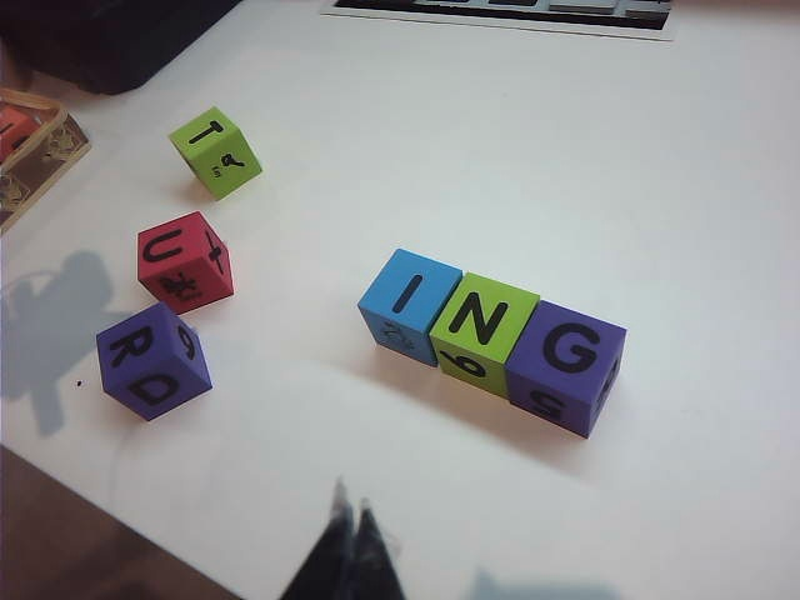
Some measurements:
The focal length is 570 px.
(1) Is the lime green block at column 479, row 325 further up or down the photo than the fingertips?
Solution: up
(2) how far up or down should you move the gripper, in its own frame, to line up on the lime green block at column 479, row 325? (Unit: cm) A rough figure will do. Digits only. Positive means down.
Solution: 11
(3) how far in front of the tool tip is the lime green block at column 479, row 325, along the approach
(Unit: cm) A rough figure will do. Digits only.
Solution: 22
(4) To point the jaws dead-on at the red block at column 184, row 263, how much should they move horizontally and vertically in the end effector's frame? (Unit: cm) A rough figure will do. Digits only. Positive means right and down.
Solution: -16, 12
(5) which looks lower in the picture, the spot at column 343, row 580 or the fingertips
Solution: the spot at column 343, row 580
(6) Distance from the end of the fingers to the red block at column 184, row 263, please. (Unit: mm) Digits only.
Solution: 364
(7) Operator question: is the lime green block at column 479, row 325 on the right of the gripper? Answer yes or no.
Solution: yes
